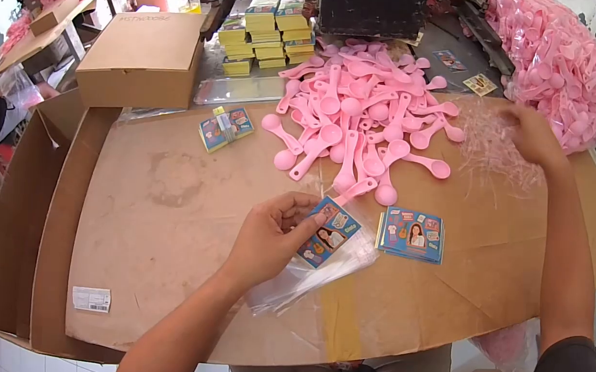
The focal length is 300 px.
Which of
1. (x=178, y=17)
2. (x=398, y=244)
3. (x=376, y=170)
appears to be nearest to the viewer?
(x=398, y=244)

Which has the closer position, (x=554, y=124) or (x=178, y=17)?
(x=554, y=124)

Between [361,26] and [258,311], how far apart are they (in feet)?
1.700

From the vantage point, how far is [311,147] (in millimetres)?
485

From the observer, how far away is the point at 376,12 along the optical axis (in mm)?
473

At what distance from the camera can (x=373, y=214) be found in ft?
1.428

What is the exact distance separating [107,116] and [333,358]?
26.43 inches

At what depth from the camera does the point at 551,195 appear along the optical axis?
1.027ft

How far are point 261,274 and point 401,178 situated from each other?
27.3cm

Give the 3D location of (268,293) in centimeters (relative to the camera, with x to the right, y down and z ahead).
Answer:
(-4.3, 15.0, 39.9)

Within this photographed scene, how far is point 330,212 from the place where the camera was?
36.8cm

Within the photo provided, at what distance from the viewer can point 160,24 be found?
0.559 m

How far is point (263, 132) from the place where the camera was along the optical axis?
524 millimetres

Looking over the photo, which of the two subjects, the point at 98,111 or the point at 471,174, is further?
the point at 98,111

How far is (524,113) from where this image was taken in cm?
36.4

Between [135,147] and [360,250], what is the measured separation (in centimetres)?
46.5

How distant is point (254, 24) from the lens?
529 mm

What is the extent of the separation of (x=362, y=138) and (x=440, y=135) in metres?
0.161

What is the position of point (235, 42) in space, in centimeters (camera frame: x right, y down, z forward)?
(-13.8, -30.0, 56.9)

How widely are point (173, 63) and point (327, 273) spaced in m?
0.463

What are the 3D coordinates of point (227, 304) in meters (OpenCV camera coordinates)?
(-0.087, 0.140, 0.328)

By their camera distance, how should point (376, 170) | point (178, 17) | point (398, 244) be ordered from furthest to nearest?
point (178, 17), point (376, 170), point (398, 244)
